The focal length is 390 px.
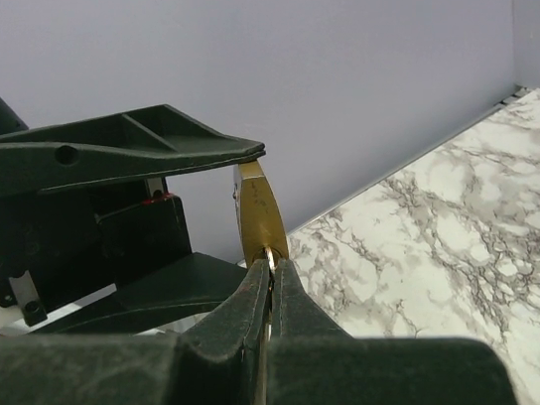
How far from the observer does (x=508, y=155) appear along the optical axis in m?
0.645

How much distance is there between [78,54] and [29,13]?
6.5 cm

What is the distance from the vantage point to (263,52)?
1.999 feet

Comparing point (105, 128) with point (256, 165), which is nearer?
point (256, 165)

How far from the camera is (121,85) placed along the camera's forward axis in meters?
0.570

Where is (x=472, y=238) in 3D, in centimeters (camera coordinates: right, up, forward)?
(29.9, -5.3, 55.4)

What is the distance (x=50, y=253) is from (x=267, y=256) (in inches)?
4.33

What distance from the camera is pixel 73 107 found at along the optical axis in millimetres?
564

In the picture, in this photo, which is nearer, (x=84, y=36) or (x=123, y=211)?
(x=123, y=211)

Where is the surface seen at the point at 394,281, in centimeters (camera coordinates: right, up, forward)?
(18.3, -11.6, 56.0)

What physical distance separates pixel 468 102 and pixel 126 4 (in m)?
0.649

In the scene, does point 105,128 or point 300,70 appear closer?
point 105,128

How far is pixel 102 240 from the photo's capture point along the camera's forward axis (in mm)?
208

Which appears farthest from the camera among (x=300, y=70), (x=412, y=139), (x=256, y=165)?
(x=412, y=139)

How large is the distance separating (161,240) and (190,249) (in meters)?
0.022

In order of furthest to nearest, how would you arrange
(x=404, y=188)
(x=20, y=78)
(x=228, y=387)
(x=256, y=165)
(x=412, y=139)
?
(x=412, y=139), (x=404, y=188), (x=20, y=78), (x=256, y=165), (x=228, y=387)

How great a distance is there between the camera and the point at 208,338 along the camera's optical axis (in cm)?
7.6

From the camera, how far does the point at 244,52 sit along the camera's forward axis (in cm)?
60.1

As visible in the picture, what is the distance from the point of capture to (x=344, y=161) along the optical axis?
0.754 m

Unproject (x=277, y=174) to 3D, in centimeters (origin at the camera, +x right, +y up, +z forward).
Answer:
(1.4, 5.1, 72.0)

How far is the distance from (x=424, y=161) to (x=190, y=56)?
1.488ft

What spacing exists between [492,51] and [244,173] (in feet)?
2.589

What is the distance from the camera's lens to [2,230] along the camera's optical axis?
176mm
